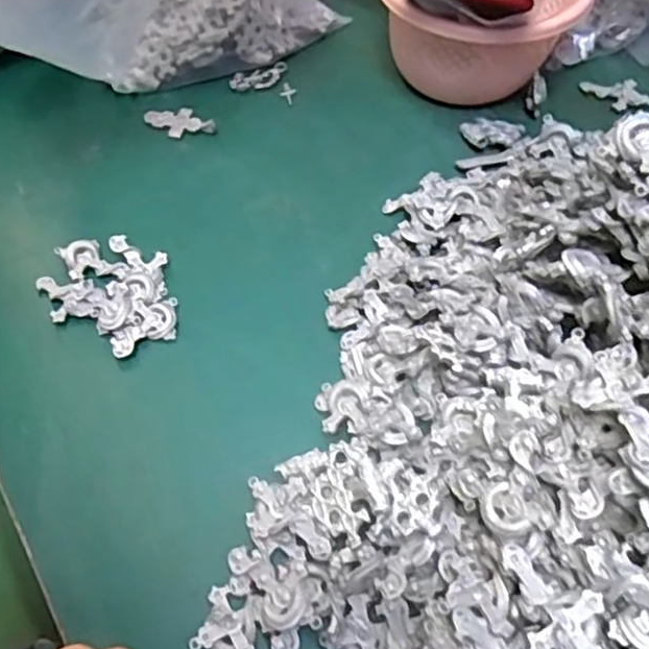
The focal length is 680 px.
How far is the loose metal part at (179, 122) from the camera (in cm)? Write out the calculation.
Edge pixels: (147, 125), (212, 120)
Actual size ≈ 5.2 cm
Size in pixels = √((212 − 147)² + (125 − 120)²) = 65 px
Depth = focal length × actual size ÷ size in pixels = 680 × 5.2 ÷ 65 = 54.4 cm
